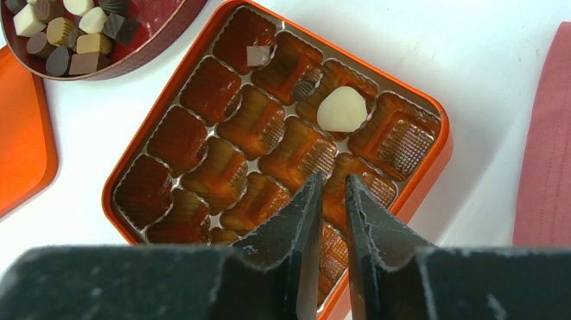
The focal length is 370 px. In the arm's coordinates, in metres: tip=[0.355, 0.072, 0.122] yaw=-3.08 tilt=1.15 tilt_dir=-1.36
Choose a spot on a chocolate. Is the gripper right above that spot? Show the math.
Chocolate: pixel (60, 59)
Spot straight below the gripper: (387, 200)
Gap right in the picture: about -0.320 m
Gap up in the picture: about 0.144 m
Picture right, in the arm's axes = (cos(yaw), sin(yaw)) = (cos(-3.08), sin(-3.08)) = (-0.998, -0.062)
Picture up, in the arm's axes = (-sin(yaw), cos(yaw)) = (0.062, -0.998)
Move = gap right * picture right + gap up * picture up = -0.320 * (-0.998, -0.062) + 0.144 * (0.062, -0.998) = (0.328, -0.124) m
New position = tip + move = (0.355, 0.072) + (0.328, -0.124) = (0.683, -0.052) m
Distance to move = sqrt(0.328^2 + (-0.124)^2) = 0.351 m
Lined up (within 0.02 m)? 0.351 >= 0.02, so no
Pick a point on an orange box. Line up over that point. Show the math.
Orange box: pixel (258, 126)
Spot straight below the gripper: (387, 200)
Gap right in the picture: about -0.090 m
Gap up in the picture: about 0.055 m
Picture right, in the arm's axes = (cos(yaw), sin(yaw)) = (cos(-3.08), sin(-3.08)) = (-0.998, -0.062)
Picture up, in the arm's axes = (-sin(yaw), cos(yaw)) = (0.062, -0.998)
Move = gap right * picture right + gap up * picture up = -0.090 * (-0.998, -0.062) + 0.055 * (0.062, -0.998) = (0.093, -0.049) m
New position = tip + move = (0.355, 0.072) + (0.093, -0.049) = (0.448, 0.023) m
Distance to move = sqrt(0.093^2 + (-0.049)^2) = 0.105 m
Lined up before moving (within 0.02 m)? 0.105 >= 0.02, so no
